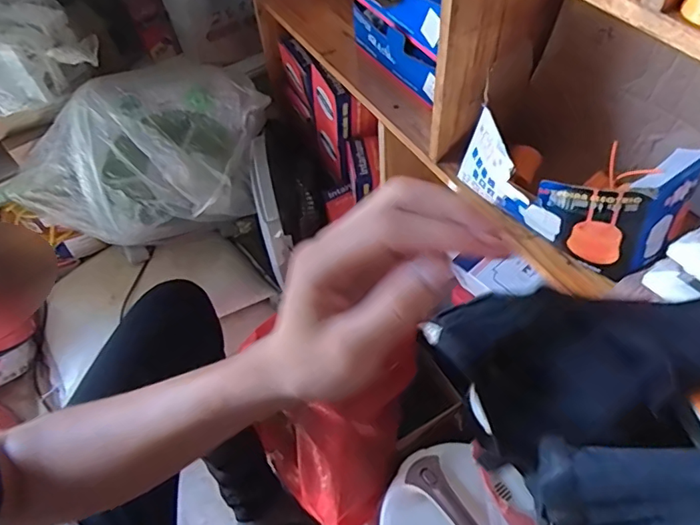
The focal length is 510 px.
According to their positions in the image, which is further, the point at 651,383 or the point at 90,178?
the point at 90,178

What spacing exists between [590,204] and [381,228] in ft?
1.106

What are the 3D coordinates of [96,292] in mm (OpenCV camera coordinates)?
(-610, 71, 1246)

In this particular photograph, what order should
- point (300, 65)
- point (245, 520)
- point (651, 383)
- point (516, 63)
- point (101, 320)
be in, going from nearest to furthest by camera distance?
point (651, 383), point (516, 63), point (245, 520), point (300, 65), point (101, 320)

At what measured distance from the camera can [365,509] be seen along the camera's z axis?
88.9cm

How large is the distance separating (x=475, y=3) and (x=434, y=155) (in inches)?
7.96

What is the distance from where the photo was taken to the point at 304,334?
25.6cm

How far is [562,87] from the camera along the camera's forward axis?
2.015 ft

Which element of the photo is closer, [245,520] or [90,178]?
[245,520]

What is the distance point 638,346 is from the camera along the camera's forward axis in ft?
0.708

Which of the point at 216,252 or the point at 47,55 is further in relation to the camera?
the point at 216,252

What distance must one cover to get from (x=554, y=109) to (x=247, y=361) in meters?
0.522

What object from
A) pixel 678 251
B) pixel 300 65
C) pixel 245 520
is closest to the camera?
pixel 678 251

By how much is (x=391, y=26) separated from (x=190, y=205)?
2.047 ft

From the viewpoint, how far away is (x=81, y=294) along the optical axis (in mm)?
1253

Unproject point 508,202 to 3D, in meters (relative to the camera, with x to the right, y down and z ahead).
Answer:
(0.181, -0.068, 0.582)

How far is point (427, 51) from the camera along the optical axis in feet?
2.224

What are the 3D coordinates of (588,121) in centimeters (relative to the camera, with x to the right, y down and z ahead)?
(29.1, -17.2, 61.8)

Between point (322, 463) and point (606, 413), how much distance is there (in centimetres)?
73.1

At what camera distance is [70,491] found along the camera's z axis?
1.128 feet

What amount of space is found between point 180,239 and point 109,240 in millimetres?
156

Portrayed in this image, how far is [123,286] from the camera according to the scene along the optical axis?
1.222m

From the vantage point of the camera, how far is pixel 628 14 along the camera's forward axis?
35.1 centimetres
